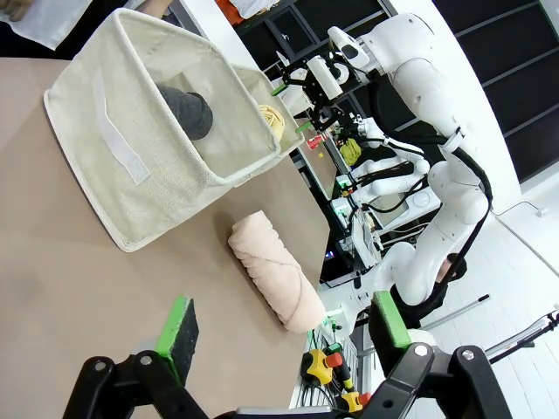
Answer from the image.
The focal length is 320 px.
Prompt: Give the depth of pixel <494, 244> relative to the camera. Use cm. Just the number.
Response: 343.2

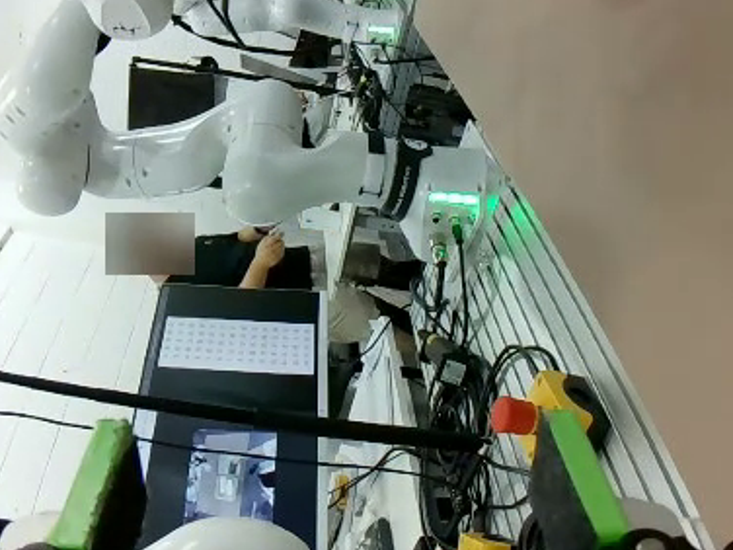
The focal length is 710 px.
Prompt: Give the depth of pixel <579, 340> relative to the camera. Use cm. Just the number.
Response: 73.8

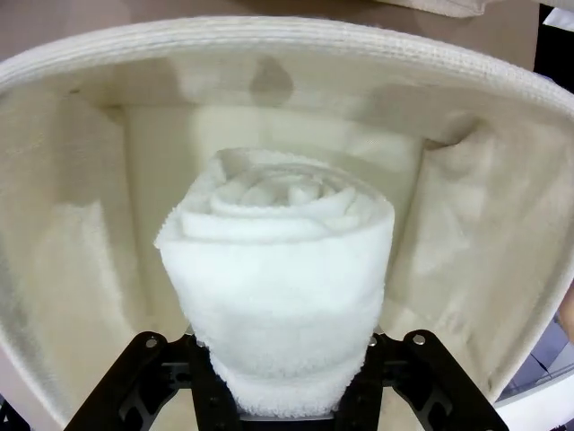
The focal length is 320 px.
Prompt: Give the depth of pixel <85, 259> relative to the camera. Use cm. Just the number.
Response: 14.3

